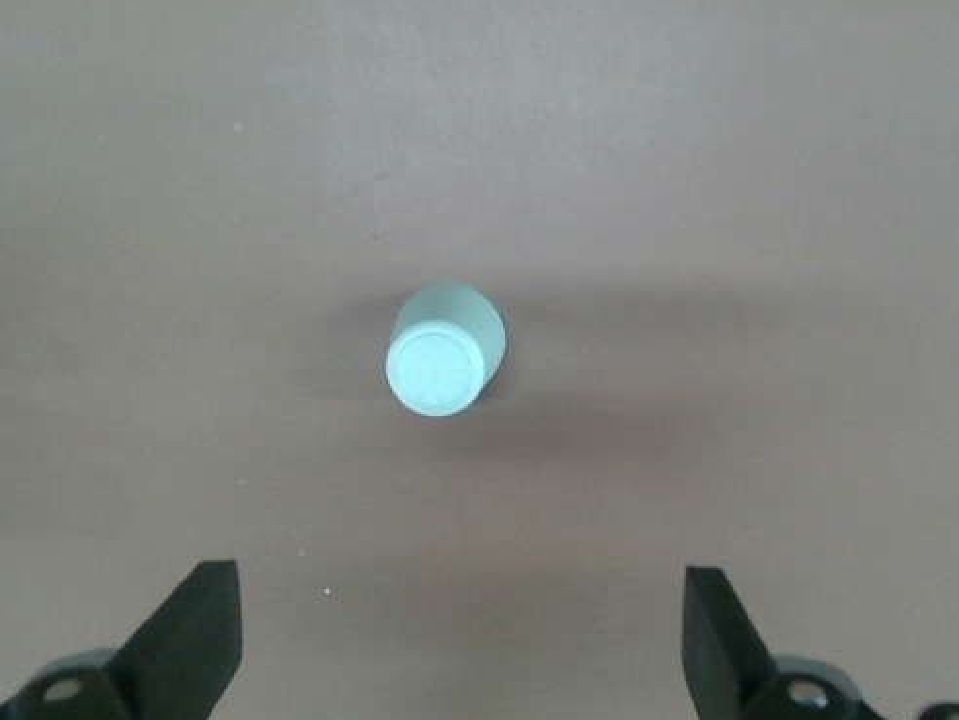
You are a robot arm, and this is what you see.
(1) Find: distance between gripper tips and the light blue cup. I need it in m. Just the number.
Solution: 0.260
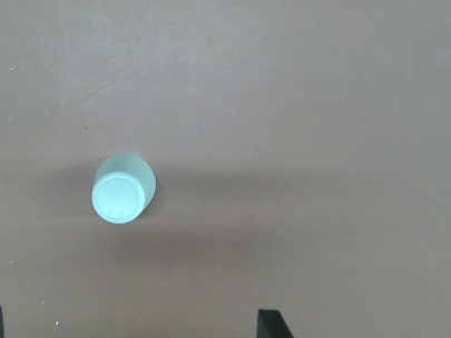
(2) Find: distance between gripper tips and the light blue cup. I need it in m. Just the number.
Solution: 0.285
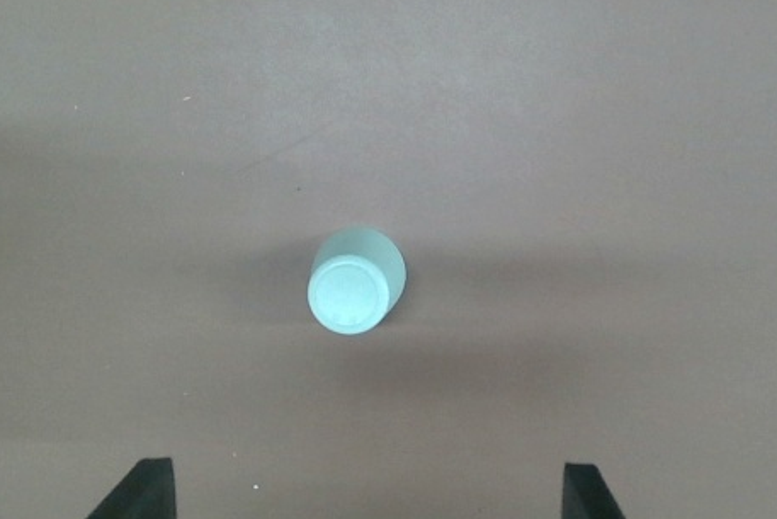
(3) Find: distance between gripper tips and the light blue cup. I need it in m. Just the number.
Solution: 0.286
